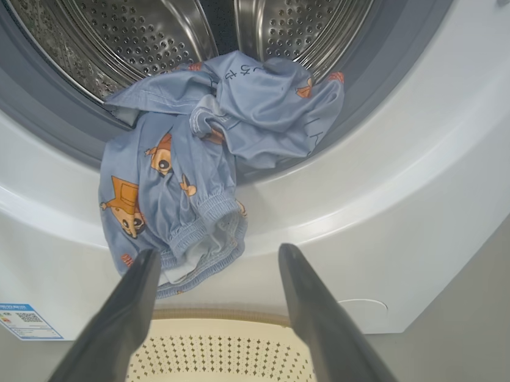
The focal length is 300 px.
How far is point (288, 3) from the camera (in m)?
0.402
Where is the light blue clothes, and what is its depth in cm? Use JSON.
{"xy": [203, 158], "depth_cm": 20.0}
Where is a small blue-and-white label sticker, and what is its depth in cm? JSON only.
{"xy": [21, 320], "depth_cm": 36.8}
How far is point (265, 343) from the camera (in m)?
0.336
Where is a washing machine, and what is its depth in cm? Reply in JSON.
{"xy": [387, 200], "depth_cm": 23.9}
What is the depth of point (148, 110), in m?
0.242
